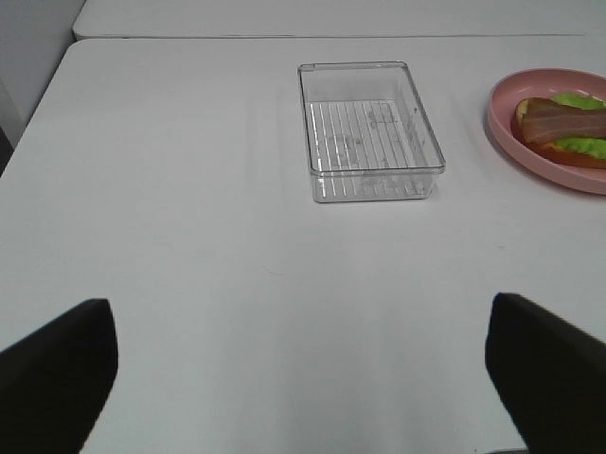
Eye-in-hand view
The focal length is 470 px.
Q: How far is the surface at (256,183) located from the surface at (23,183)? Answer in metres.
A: 0.240 m
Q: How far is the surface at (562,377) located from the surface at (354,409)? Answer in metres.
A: 0.278 m
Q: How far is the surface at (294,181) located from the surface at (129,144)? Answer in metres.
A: 0.195 m
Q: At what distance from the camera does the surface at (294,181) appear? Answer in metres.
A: 0.502 m
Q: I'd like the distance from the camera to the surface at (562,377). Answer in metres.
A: 0.092 m
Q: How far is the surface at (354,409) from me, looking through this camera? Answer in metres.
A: 0.345 m
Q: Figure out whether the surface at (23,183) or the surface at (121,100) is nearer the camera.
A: the surface at (23,183)
